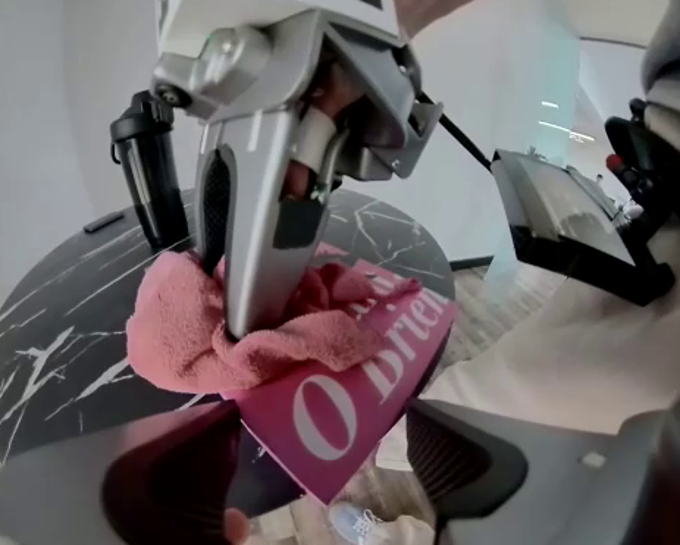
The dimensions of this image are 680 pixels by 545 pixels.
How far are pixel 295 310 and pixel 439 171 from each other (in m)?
1.227

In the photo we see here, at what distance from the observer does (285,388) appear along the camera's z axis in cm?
10.0

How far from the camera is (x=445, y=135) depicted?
0.974 m

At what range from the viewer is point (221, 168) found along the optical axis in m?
0.116

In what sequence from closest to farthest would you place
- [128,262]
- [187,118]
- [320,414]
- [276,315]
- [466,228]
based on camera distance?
1. [320,414]
2. [276,315]
3. [128,262]
4. [187,118]
5. [466,228]

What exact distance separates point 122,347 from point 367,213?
0.420m

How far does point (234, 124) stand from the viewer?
0.316 feet

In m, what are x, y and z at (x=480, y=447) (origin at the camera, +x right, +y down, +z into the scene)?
(0.037, 0.043, 0.042)

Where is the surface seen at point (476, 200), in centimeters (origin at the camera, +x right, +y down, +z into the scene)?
(85.2, -45.9, 126.6)

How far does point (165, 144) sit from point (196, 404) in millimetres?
321

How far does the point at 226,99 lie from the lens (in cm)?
8.9

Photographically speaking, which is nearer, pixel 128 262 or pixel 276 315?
pixel 276 315

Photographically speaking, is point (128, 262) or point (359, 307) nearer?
point (359, 307)

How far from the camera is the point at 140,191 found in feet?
0.763

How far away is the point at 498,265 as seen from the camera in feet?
5.051

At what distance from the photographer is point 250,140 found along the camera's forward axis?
0.085 meters

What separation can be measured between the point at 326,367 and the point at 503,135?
1608mm

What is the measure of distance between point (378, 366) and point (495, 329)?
1298mm

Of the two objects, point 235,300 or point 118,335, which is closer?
point 235,300

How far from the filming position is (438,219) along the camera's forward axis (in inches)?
49.57

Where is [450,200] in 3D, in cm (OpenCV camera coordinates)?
(63.3, -42.0, 120.4)

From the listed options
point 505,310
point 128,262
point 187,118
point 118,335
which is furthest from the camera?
point 505,310
